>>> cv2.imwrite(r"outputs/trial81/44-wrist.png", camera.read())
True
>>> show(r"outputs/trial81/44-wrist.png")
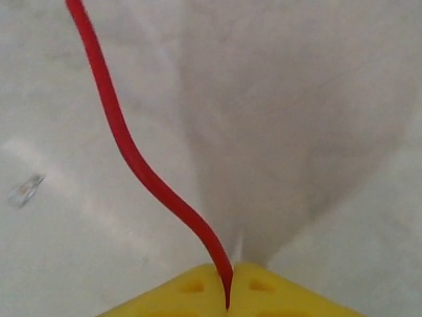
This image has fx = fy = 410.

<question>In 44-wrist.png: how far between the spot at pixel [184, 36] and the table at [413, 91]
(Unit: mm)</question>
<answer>52 millimetres.</answer>
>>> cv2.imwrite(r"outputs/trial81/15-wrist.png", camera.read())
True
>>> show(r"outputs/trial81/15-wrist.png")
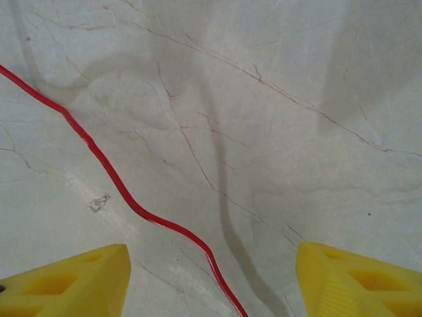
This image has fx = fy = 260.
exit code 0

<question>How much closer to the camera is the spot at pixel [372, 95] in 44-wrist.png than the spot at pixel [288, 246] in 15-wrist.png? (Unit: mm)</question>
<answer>25 millimetres.</answer>
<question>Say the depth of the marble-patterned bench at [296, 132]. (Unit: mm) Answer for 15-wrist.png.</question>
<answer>110 millimetres.</answer>
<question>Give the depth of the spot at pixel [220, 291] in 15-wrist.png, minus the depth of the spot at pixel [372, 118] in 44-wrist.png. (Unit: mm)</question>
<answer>28 millimetres.</answer>
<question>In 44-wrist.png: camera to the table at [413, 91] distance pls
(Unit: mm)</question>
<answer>86 millimetres.</answer>
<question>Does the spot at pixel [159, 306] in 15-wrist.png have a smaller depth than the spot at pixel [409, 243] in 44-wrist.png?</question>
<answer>No.</answer>
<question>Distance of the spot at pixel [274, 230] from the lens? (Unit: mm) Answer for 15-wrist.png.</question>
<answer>113 millimetres.</answer>
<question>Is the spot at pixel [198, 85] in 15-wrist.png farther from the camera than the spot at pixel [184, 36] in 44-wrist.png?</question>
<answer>Yes.</answer>
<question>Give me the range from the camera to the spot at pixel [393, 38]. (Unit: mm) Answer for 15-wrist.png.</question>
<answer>104 millimetres.</answer>
